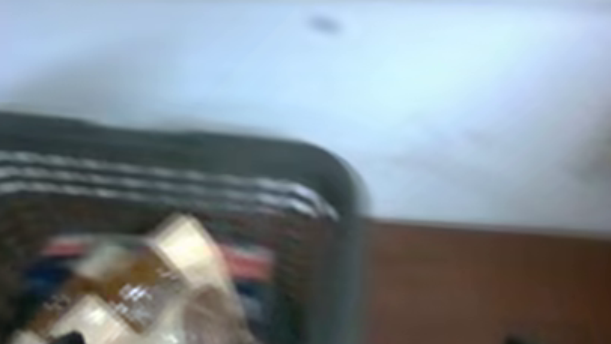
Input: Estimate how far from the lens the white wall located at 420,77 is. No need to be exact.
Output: approx. 54 cm
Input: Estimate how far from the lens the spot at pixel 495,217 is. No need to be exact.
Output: approx. 74 cm
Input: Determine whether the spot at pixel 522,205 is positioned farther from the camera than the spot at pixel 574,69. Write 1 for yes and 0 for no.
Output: 1
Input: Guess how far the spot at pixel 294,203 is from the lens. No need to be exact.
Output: approx. 50 cm
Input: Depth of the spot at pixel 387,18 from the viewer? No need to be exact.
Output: approx. 49 cm
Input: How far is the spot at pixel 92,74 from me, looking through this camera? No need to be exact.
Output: approx. 56 cm
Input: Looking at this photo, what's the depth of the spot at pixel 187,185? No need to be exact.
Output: approx. 50 cm
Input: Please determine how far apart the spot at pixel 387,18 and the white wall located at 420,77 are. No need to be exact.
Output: approx. 8 cm
